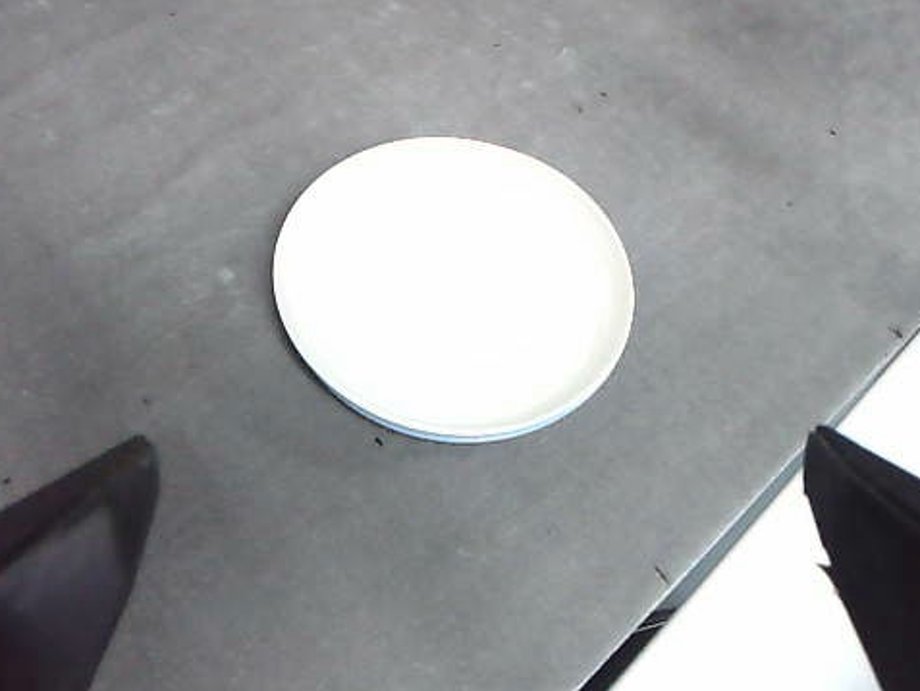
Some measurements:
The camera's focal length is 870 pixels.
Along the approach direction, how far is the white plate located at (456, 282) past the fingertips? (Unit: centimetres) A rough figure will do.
37 centimetres.
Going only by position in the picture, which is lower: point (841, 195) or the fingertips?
The fingertips.
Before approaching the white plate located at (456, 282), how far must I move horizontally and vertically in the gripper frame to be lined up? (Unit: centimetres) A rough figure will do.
Left by 2 centimetres, then down by 13 centimetres.
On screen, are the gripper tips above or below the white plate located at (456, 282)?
Below.
